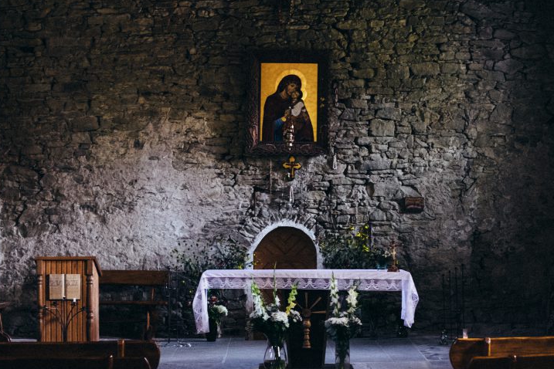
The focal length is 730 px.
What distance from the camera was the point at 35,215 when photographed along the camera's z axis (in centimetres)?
906

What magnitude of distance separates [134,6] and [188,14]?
0.68 m

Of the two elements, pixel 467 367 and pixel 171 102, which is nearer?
pixel 467 367

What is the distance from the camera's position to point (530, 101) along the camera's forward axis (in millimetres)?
8964

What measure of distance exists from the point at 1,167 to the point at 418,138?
518 cm

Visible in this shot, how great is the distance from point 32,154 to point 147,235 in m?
1.76

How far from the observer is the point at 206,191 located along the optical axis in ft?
29.6

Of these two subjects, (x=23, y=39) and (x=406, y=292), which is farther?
(x=23, y=39)

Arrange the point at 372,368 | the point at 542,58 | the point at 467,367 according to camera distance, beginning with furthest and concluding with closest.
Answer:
the point at 542,58
the point at 372,368
the point at 467,367

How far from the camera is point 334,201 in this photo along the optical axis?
29.6 feet

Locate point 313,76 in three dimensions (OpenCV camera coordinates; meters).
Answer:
(0.45, -1.33, 8.96)

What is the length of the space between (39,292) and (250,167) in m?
3.02

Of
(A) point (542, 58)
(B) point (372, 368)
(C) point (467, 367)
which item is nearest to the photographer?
(C) point (467, 367)

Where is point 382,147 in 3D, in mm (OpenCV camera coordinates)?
(1307, -457, 9028)

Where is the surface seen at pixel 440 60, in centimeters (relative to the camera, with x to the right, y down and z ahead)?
(204, -155, 903)

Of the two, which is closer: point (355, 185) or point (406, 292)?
point (406, 292)

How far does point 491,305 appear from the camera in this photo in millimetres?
8891

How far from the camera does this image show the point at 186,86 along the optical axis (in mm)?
9058

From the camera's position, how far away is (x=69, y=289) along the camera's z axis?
718 cm

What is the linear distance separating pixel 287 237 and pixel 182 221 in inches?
51.7

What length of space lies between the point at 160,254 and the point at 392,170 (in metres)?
3.04

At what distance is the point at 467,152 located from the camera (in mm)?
8989

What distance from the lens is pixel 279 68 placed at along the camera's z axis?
8.99 meters
